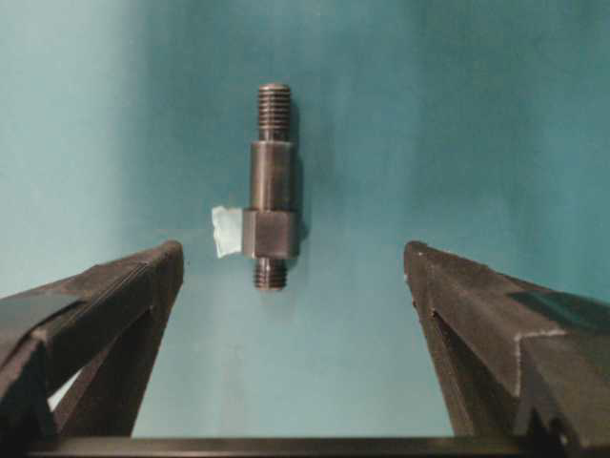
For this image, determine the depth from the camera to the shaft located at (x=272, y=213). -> approx. 19.5 cm
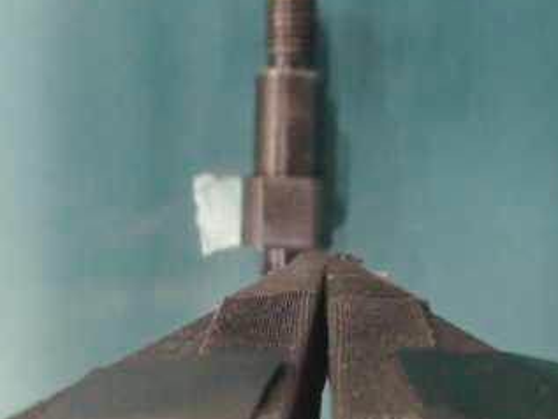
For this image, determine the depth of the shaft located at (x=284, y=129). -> approx. 23.3 cm
